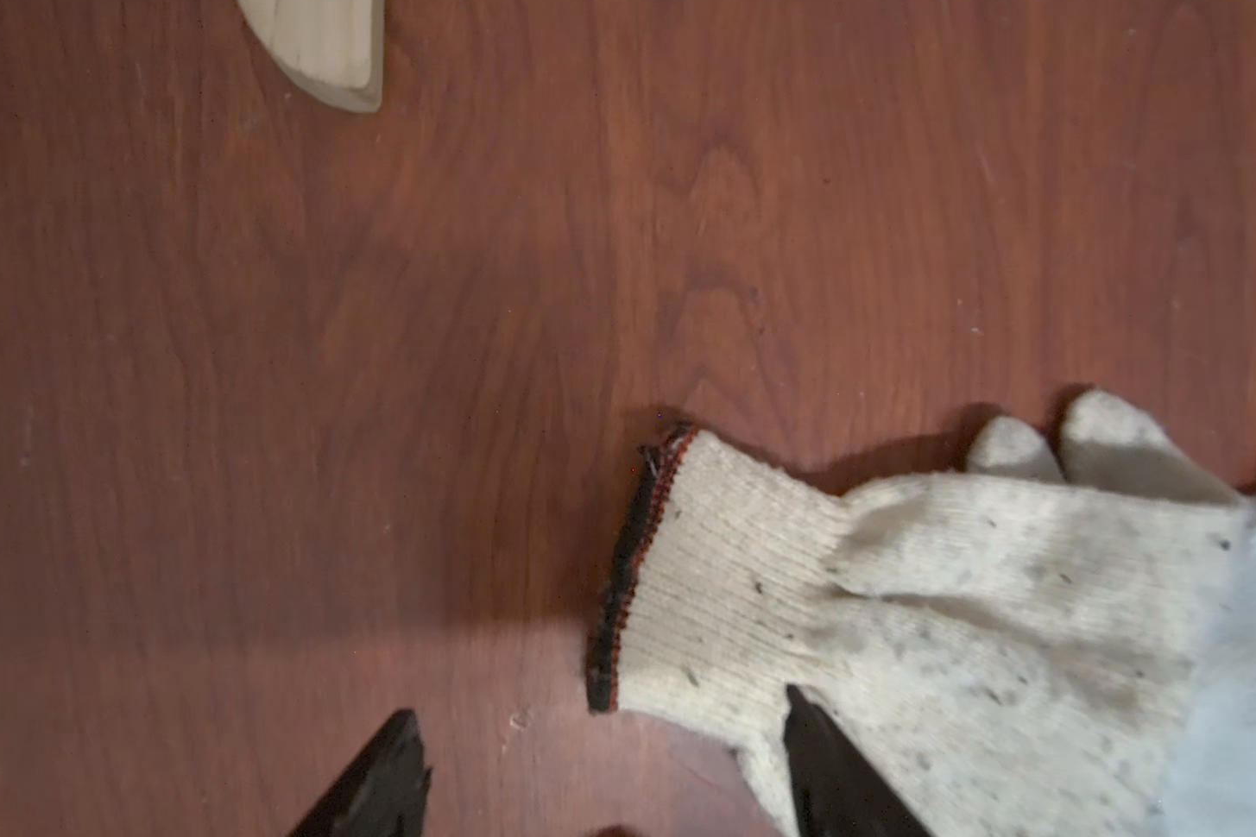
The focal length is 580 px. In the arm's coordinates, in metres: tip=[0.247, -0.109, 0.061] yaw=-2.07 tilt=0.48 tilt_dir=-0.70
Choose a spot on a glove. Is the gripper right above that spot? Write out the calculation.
Glove: at (984, 609)
Where the gripper would land: (593, 622)
Gap right in the picture: about 0.099 m
Gap up in the picture: about 0.000 m
Picture right, in the arm's axes = (cos(yaw), sin(yaw)) = (cos(-2.07), sin(-2.07)) = (-0.479, -0.878)
Picture up, in the arm's axes = (-sin(yaw), cos(yaw)) = (0.878, -0.479)
Move = gap right * picture right + gap up * picture up = 0.099 * (-0.479, -0.878) + 0.000 * (0.878, -0.479) = (-0.047, -0.087) m
New position = tip + move = (0.247, -0.109) + (-0.047, -0.087) = (0.200, -0.196) m
Length of the move = sqrt((-0.047)^2 + (-0.087)^2) = 0.099 m
Lined up (within 0.02 m)? 0.099 >= 0.02, so no
